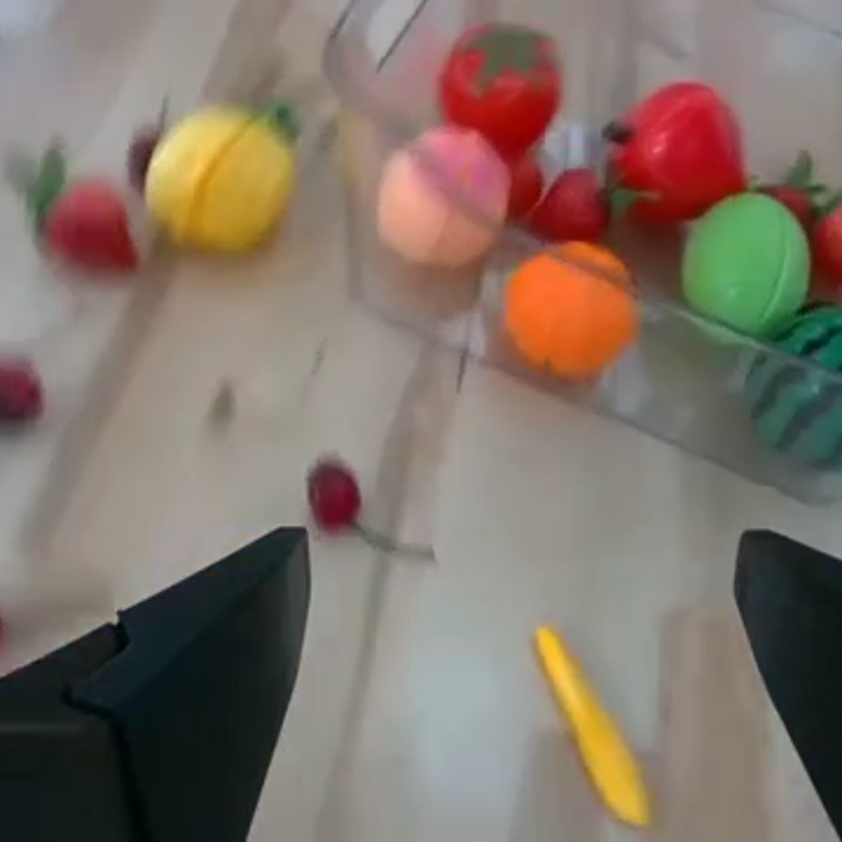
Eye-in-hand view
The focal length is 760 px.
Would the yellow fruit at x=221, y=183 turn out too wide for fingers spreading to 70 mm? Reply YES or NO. NO
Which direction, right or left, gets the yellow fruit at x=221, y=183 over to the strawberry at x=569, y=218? Right
